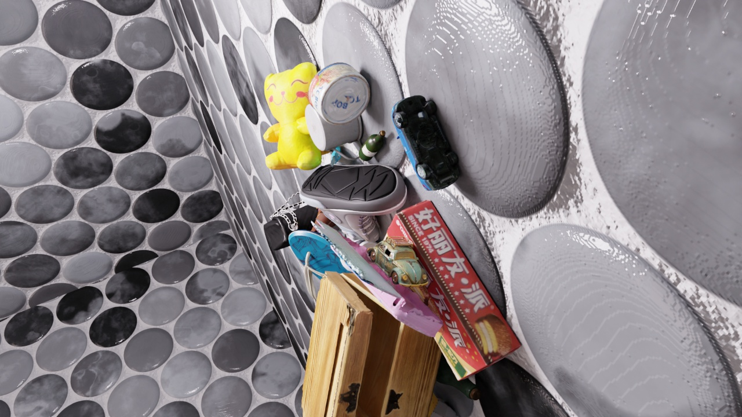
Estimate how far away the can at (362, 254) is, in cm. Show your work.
Endpoints: (345, 237), (375, 268)
Real size: about 8.5 cm
Apparent size = sqrt((375 - 345)^2 + (268 - 237)^2) = 43 px
Focal length: about 530 px
Depth = focal length * real size / apparent size = 530 * 8.5 / 43 = 104.8 cm
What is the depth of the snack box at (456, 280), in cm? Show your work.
Endpoints: (402, 210), (491, 365)
Real size: about 25.3 cm
Apparent size = sqrt((491 - 402)^2 + (365 - 210)^2) = 179 px
Depth = focal length * real size / apparent size = 530 * 25.3 / 179 = 74.9 cm
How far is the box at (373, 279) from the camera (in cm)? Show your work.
Endpoints: (313, 224), (436, 333)
Real size: about 23.1 cm
Apparent size = sqrt((436 - 313)^2 + (333 - 224)^2) = 164 px
Depth = focal length * real size / apparent size = 530 * 23.1 / 164 = 74.7 cm
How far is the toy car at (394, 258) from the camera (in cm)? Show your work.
Endpoints: (384, 239), (410, 286)
Real size: about 7.3 cm
Apparent size = sqrt((410 - 384)^2 + (286 - 239)^2) = 54 px
Depth = focal length * real size / apparent size = 530 * 7.3 / 54 = 71.6 cm
